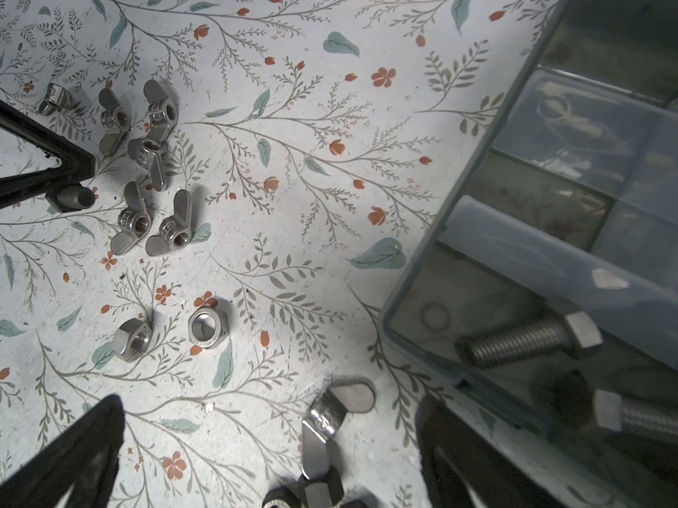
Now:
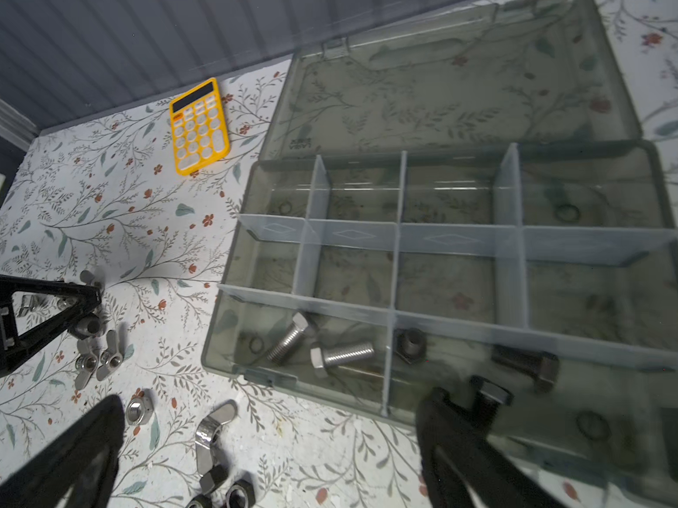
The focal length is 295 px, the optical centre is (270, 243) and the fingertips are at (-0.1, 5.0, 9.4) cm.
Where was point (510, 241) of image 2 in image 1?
out of view
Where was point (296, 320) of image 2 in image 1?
[576, 323]
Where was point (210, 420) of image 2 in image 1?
[332, 398]
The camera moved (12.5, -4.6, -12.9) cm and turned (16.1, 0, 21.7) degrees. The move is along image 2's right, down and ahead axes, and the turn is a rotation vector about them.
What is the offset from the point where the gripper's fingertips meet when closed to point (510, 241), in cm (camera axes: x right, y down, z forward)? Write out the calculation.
Match in image 1: out of view, so can't triangulate
Estimated depth ≈ 20.2 cm
Right of the camera = (x − centre x) × depth / focal length = (510 − 270) × 20.2 / 295 = 16.4 cm
Down from the camera = (y − centre y) × depth / focal length = (241 − 243) × 20.2 / 295 = -0.1 cm
Offset = (right, down, depth) − fingertips = (16.4, -0.1, 20.2) − (-0.1, 5.0, 9.4) = (16.5, -5.1, 10.8) cm
Between the fingers? no
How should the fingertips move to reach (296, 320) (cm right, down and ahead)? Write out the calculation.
Match in image 1: (576, 323)
Lens distortion: small
With the camera's turn undone = (576, 323) rotated by (-16.1, 0, -21.7) degrees = (619, 285)
Parallax in x = 619 − 296 = 323 px
Pixels from centre = 619 − 270 = 349 px
Depth = (focal length × move right − pixels from centre × move ahead) / parallax = (295 × 12.5 − 349 × (-12.9)) / 323 = (3687.5 − (-4502.1)) / 323 = 8189.6 / 323 = 25.4 cm
Right of the camera ≈ 2.2 cm
Down from the camera ≈ 6.2 cm
Offset = (right, down, depth) − fingertips = (2.2, 6.2, 25.4) − (-0.1, 5.0, 9.4) = (2.3, 1.2, 16.0) cm
Between the fingers? no
